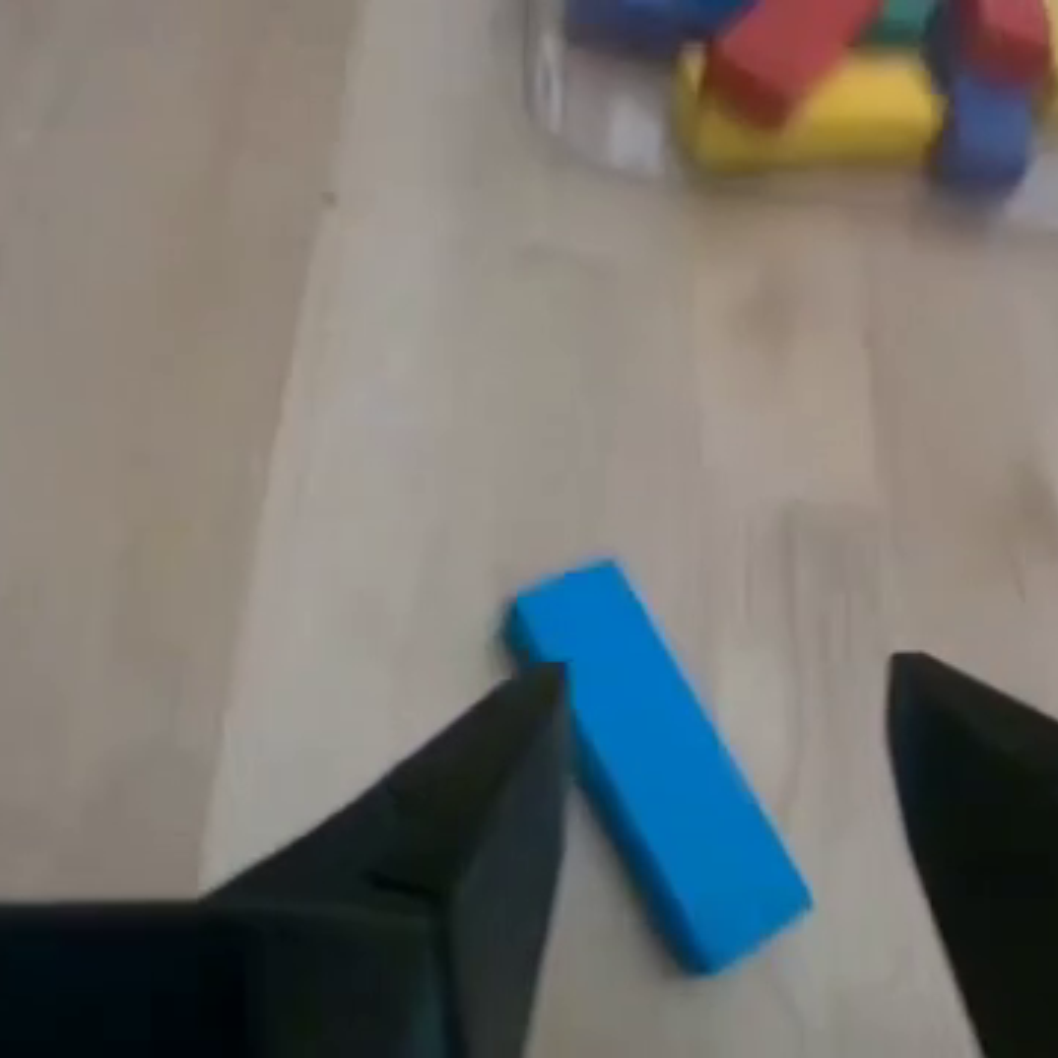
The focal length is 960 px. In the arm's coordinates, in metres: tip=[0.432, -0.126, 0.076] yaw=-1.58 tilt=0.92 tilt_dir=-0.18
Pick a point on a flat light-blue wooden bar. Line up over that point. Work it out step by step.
Flat light-blue wooden bar: at (654, 766)
Spot straight below the gripper: (599, 852)
Error right in the picture ≈ 0.008 m
Error up in the picture ≈ 0.013 m
Picture right, in the arm's axes = (cos(yaw), sin(yaw)) = (cos(-1.58), sin(-1.58)) = (-0.009, -1.000)
Picture up, in the arm's axes = (-sin(yaw), cos(yaw)) = (1.000, -0.009)
Move = error right · picture right + error up · picture up = 0.008 · (-0.009, -1.000) + 0.013 · (1.000, -0.009) = (0.013, -0.008) m
Target = tip + move = (0.432, -0.126) + (0.013, -0.008) = (0.445, -0.134) m
Length of the move = √(0.013² + (-0.008)²) = 0.015 m
Lined up before moving (within 0.02 m)? 0.015 < 0.02, so yes
